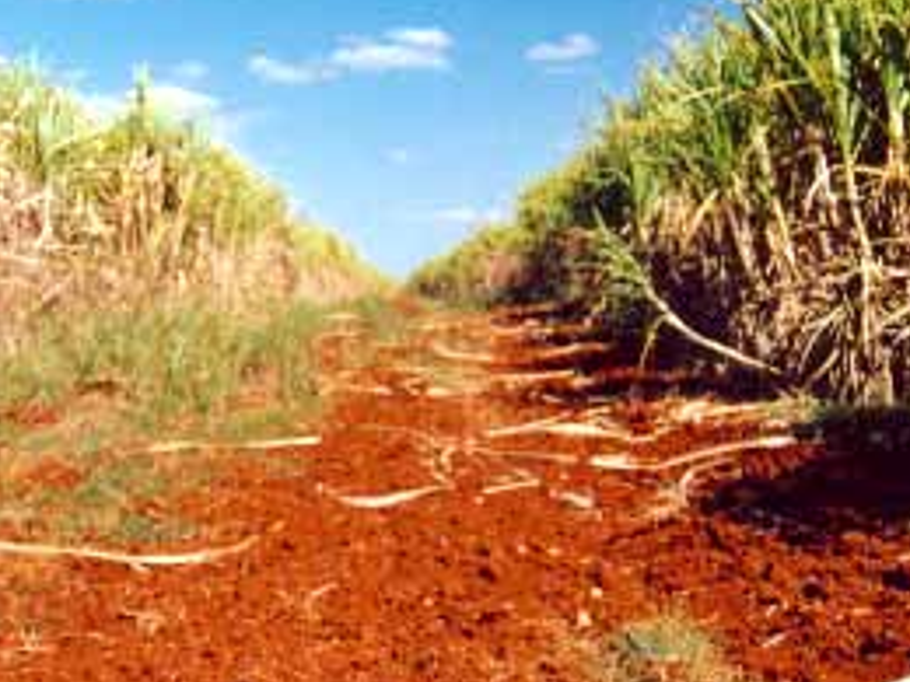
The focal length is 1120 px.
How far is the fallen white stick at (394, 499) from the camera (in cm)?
374.2
